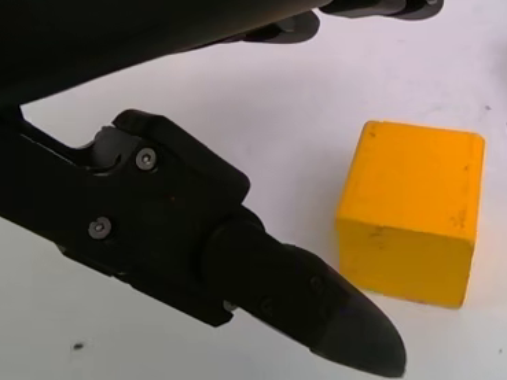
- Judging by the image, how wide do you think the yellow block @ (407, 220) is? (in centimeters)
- 4.7 centimeters
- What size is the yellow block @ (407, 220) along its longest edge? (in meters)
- 0.066 meters
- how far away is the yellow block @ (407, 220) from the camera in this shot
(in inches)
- 7.3 inches
